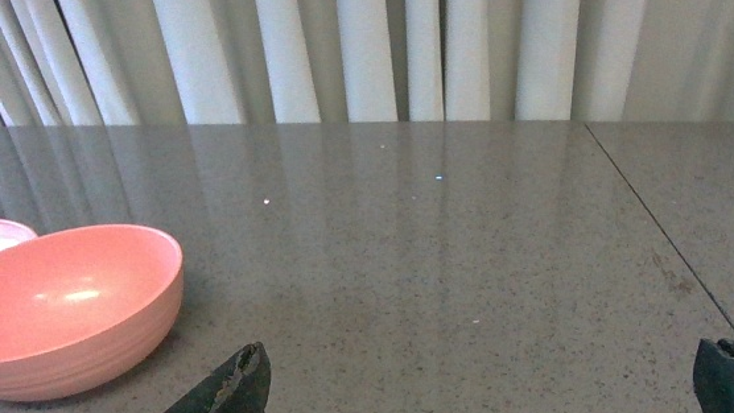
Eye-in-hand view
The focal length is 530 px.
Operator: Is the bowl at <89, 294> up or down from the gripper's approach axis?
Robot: Down
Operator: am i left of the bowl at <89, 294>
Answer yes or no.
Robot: No
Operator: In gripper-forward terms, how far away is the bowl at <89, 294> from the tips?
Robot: Around 21.4 cm
